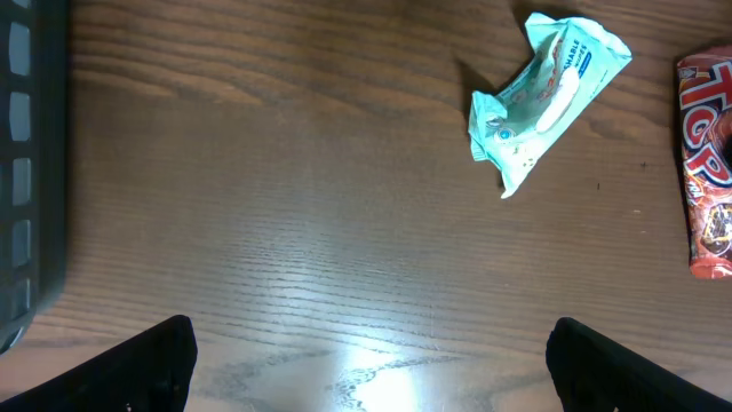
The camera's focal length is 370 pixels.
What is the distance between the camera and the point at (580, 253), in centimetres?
29.0 centimetres

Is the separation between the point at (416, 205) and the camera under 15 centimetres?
nope

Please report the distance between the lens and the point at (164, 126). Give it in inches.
10.3 inches

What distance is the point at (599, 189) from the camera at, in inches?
11.2 inches

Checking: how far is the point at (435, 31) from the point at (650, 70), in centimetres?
16.4 centimetres

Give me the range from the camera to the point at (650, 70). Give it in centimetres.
27.4 centimetres

